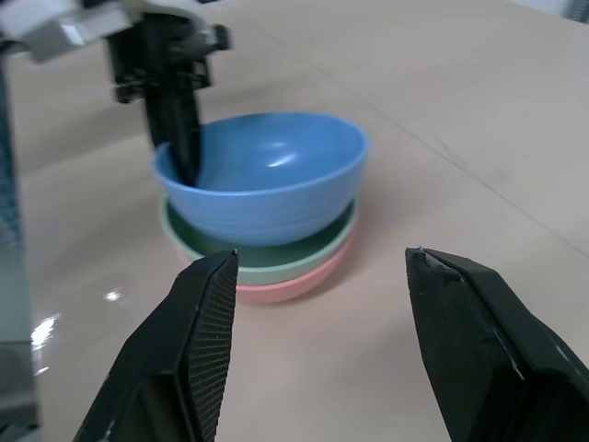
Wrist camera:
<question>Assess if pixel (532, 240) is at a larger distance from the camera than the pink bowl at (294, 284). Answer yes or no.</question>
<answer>Yes</answer>
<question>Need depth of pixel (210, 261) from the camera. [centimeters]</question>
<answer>8.5</answer>
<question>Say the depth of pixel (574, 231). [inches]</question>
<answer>11.5</answer>
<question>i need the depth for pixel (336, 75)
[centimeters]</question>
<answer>46.9</answer>
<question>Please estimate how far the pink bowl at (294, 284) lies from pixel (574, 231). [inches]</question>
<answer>9.6</answer>
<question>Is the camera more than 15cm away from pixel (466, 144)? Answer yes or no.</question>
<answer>Yes</answer>
